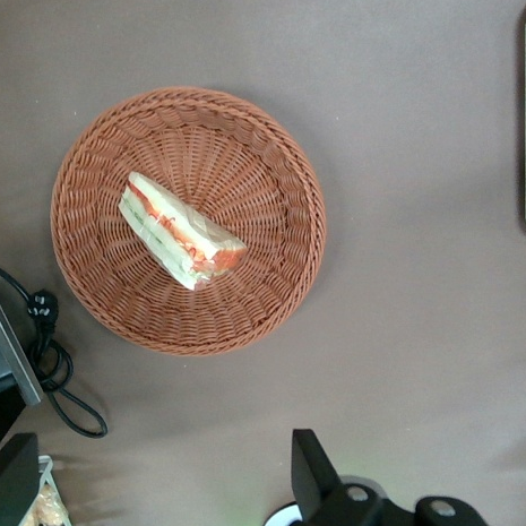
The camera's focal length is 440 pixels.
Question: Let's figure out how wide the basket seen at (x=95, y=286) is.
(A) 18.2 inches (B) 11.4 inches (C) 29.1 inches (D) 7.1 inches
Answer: (B) 11.4 inches

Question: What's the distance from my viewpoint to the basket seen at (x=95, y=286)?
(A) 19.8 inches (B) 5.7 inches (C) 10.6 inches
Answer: (A) 19.8 inches

